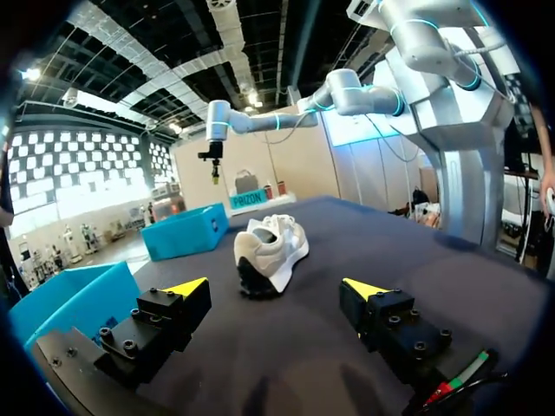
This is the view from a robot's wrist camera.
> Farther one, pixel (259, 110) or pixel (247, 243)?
pixel (259, 110)
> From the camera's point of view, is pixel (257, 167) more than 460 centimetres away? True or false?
False.
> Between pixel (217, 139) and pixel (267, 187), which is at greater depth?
pixel (267, 187)
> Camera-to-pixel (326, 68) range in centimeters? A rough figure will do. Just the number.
452
